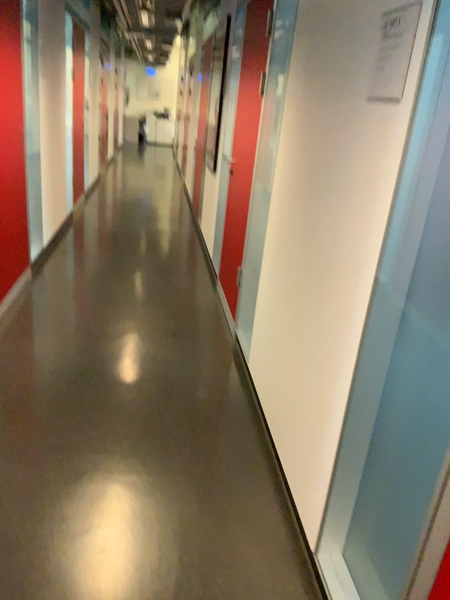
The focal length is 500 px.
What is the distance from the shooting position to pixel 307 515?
5.70 feet

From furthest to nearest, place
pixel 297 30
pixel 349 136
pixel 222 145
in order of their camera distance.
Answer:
pixel 222 145 → pixel 297 30 → pixel 349 136

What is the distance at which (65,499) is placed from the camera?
6.10 feet

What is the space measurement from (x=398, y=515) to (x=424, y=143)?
3.12ft

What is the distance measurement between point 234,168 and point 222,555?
2588 millimetres

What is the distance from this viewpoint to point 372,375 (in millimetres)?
1405

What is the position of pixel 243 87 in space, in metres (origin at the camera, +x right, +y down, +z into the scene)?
(0.13, -1.39, 3.37)

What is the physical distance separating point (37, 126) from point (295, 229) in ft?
8.89

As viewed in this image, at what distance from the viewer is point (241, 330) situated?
2.96m

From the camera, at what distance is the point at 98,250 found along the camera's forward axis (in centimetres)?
480

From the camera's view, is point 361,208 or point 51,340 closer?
point 361,208

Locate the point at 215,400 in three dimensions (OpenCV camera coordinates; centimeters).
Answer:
(-4, 56, 261)

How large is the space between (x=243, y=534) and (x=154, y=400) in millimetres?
915

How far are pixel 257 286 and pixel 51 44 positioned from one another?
10.0ft

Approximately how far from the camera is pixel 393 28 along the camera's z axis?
1259mm

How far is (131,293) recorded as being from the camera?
3893mm

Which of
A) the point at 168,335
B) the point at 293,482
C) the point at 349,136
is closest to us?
the point at 349,136

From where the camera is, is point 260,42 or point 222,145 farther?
point 222,145

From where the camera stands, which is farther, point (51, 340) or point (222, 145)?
point (222, 145)

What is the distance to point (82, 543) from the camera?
1.69 m

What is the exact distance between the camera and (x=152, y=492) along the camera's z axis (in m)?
1.95

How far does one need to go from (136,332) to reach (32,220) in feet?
4.37

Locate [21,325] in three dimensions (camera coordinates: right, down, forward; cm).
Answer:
(-128, 20, 314)
